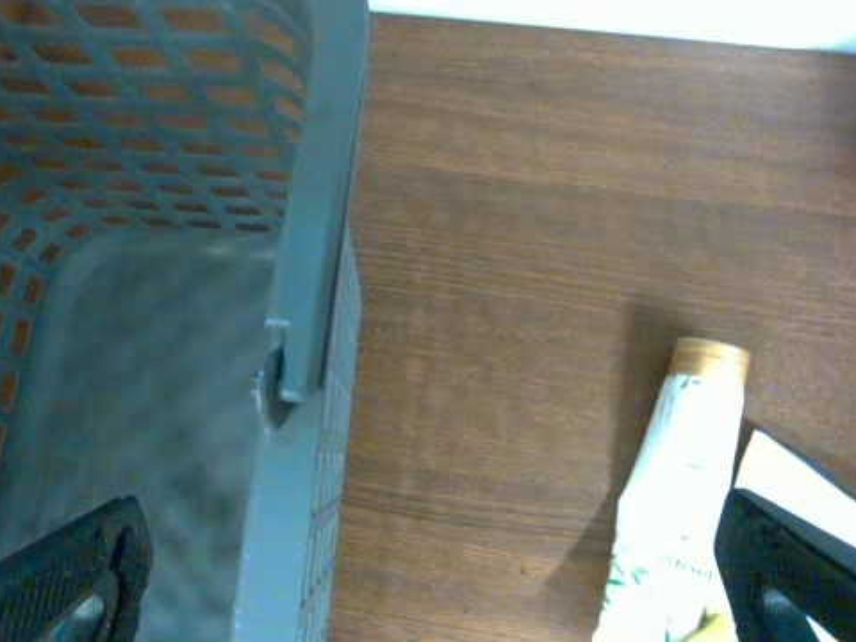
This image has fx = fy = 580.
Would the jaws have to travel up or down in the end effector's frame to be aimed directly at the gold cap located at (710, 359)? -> Down.
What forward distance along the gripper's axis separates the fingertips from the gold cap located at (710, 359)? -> 10.4 inches.
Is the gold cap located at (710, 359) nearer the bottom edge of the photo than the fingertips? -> No.
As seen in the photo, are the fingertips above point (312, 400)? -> No.
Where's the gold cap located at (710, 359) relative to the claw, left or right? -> Right.
